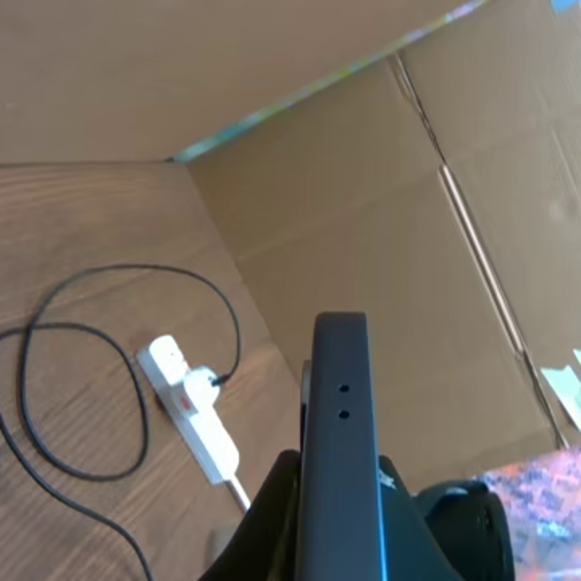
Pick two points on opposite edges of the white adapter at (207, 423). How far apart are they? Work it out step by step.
Actual size ≈ 21.0 cm
Endpoints: (159, 337), (235, 472)
Size in pixels = √((235 - 159)² + (472 - 337)²) = 155 px
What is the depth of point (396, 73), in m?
0.907
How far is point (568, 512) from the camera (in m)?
1.046
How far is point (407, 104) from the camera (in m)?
0.915
